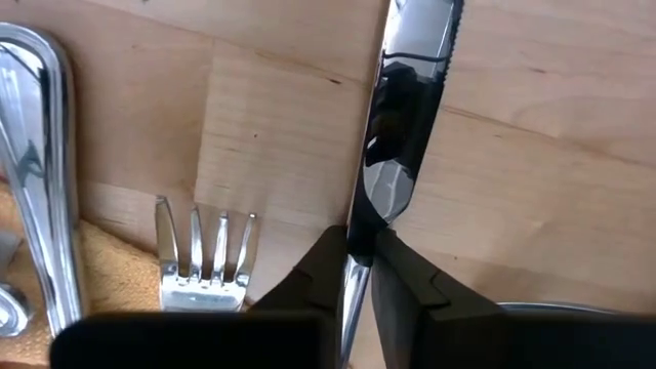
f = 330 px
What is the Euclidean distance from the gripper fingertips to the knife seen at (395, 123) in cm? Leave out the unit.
4.2

